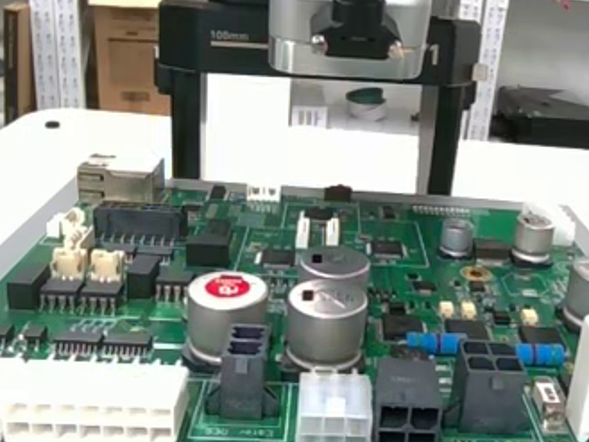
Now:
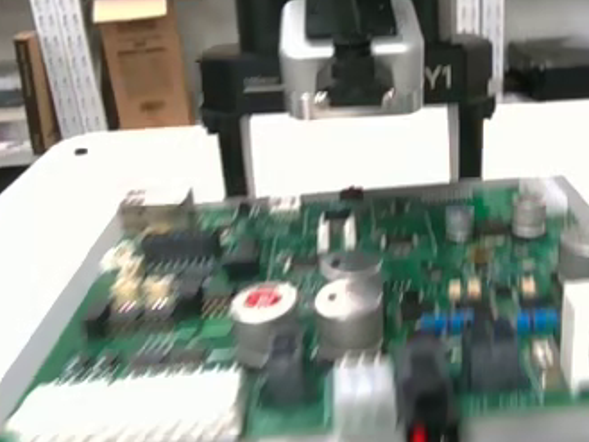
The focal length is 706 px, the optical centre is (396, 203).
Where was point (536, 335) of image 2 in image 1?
[538, 372]
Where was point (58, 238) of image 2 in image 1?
[11, 208]
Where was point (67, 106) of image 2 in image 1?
[47, 84]
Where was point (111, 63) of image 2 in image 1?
[100, 48]
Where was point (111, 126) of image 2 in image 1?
[89, 107]
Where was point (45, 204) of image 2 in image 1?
[4, 172]
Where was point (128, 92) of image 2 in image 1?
[112, 78]
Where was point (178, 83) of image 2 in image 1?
hidden
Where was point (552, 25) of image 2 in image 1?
[545, 76]
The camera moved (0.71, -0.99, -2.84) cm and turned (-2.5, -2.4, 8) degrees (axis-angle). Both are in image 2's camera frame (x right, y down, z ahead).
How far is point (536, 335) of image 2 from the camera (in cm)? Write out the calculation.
Same point in image 1: (538, 372)
Lens distortion: small
Without the rotation = (538, 372) rotated by (2.5, 2.4, -8) degrees = (588, 318)
Parallax in x = 588 - 536 = 52 px
Pixels from centre = 588 - 396 = 192 px
Depth = (focal length * move right - pixels from centre * move ahead) / parallax = (706 * 0.71 - 192 * (-2.84)) / 52 = (501.26 - (-545.28)) / 52 = 1046.54 / 52 = 20.1 cm
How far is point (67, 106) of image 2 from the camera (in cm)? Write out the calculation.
Same point in image 1: (47, 84)
Lens distortion: small
Without the rotation = (47, 84) rotated by (2.5, 2.4, -8) degrees = (66, 102)
Parallax in y = 102 - 106 = -4 px, too small to triangulate
Depth by eye: about 255.2 cm
